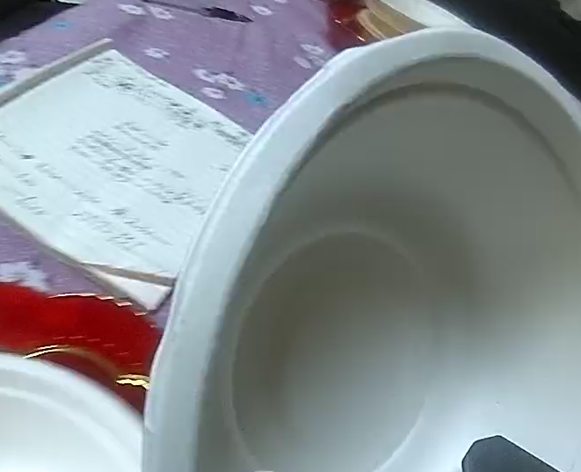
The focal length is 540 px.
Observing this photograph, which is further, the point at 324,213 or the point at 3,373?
the point at 3,373

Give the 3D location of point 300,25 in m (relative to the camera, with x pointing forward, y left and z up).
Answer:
(0.623, -0.017, 0.256)

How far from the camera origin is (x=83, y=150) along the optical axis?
0.308 meters

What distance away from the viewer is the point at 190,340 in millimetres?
66

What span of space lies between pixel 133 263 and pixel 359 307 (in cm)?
15.7

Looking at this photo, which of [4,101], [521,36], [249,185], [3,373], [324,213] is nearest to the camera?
[249,185]

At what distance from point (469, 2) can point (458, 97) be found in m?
1.520

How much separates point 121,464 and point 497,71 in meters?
0.156

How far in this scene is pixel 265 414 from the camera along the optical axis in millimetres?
128

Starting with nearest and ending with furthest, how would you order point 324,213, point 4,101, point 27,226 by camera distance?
1. point 324,213
2. point 27,226
3. point 4,101

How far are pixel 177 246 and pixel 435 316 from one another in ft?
0.557

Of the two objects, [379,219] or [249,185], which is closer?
[249,185]

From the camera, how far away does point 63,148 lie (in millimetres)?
302

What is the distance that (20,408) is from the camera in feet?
0.507

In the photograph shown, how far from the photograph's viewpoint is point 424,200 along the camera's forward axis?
13.8cm

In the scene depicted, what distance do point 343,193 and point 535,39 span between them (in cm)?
160.4

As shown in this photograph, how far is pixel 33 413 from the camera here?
15.6cm

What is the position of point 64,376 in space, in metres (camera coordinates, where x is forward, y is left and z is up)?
(0.161, 0.074, -0.044)

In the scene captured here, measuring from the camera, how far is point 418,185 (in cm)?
13.5

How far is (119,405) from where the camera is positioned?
6.41 inches

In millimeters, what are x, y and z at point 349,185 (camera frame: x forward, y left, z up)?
(128, -14, 12)

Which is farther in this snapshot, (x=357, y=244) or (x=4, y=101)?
(x=4, y=101)

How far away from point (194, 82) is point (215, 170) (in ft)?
0.399
